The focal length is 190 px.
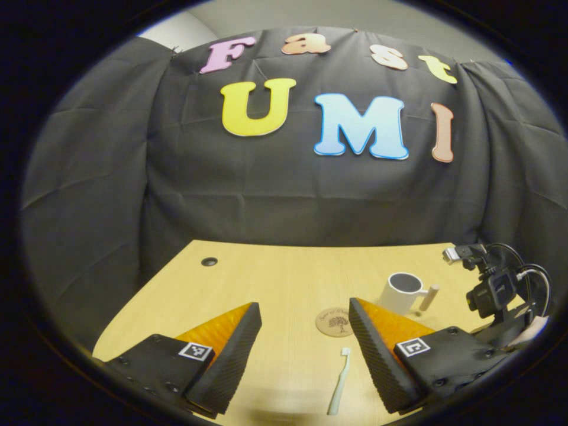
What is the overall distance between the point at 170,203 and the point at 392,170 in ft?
3.557

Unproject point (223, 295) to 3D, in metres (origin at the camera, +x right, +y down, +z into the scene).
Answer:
(-0.165, 0.244, 0.438)

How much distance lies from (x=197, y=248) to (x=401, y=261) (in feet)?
2.603

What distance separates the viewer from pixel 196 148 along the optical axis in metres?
0.799

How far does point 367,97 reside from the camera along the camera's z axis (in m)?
0.641

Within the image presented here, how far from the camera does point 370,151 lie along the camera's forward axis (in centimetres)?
71.2

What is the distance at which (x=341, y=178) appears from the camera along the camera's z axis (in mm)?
756

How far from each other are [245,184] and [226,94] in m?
0.550

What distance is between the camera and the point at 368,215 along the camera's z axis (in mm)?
767

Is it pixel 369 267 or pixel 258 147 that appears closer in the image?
pixel 369 267

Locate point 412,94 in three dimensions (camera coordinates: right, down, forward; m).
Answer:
(0.591, -0.660, 0.568)

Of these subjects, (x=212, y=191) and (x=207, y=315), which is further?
(x=212, y=191)

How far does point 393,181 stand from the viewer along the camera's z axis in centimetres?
71.9

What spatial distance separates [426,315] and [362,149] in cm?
72.8

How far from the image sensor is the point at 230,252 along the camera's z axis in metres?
0.681

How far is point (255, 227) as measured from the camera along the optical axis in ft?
2.715

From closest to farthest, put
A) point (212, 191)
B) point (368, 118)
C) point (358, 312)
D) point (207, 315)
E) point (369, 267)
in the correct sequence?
point (358, 312) → point (207, 315) → point (369, 267) → point (368, 118) → point (212, 191)

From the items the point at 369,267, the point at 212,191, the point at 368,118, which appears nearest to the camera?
the point at 369,267

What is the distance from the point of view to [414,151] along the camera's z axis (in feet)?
2.171

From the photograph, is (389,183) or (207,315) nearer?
(207,315)

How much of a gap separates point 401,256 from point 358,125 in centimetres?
64.6

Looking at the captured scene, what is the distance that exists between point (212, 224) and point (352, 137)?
76.4cm

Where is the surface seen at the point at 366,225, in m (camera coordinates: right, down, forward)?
(0.363, 0.060, 0.776)
